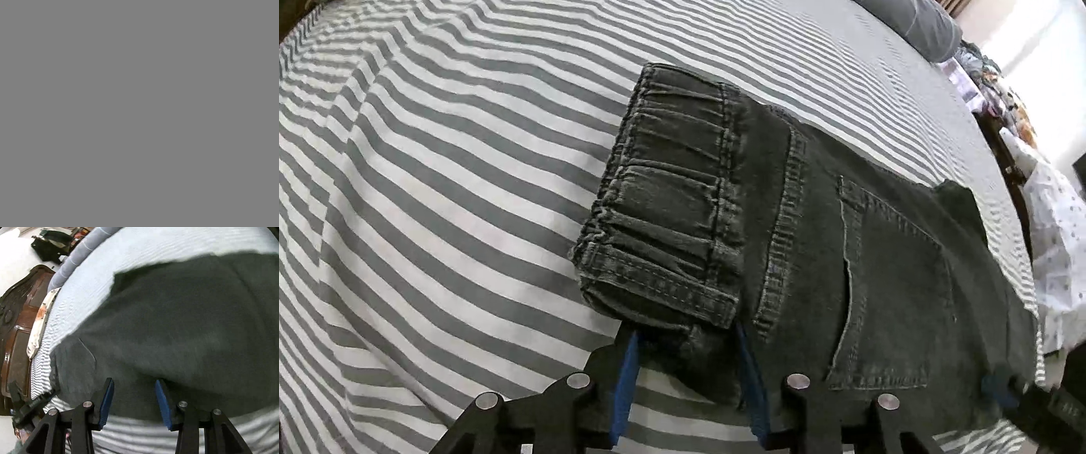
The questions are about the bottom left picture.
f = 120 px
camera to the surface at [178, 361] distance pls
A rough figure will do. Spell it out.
one hundred twenty-three millimetres

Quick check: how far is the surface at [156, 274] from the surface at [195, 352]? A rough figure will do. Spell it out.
one hundred fifty millimetres

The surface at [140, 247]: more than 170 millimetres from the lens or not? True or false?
true

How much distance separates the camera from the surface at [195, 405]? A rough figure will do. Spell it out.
ninety-nine millimetres

